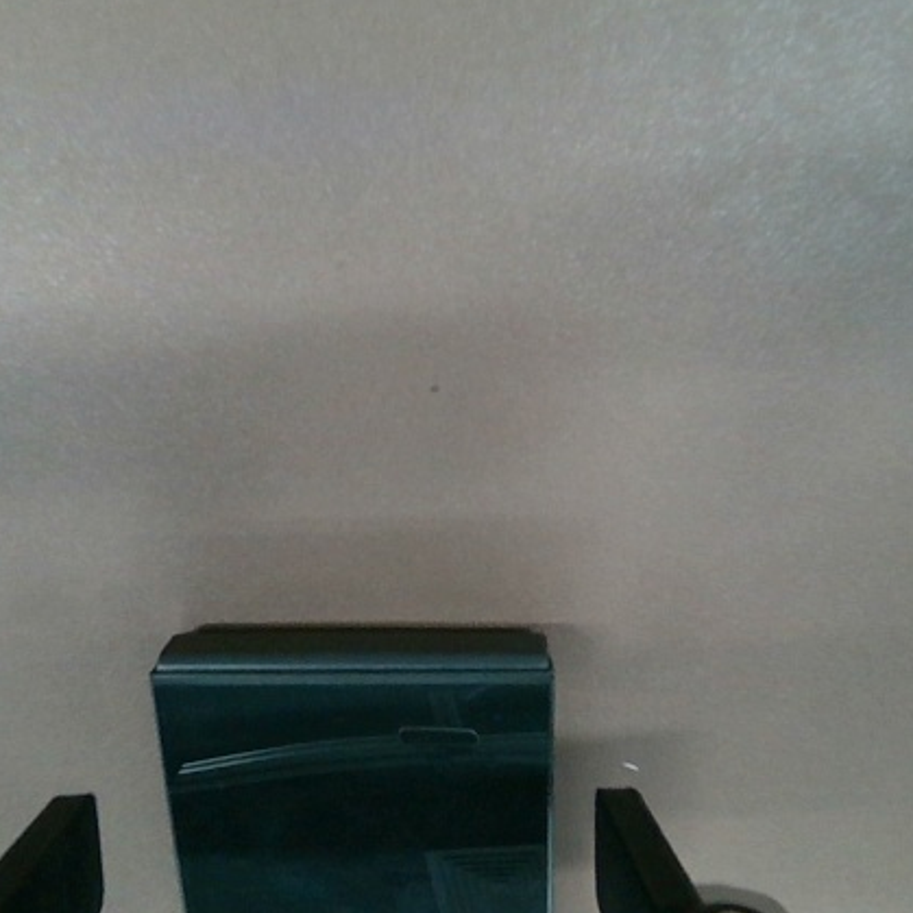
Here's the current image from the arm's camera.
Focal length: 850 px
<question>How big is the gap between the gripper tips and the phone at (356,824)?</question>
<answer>Close to 10 mm.</answer>
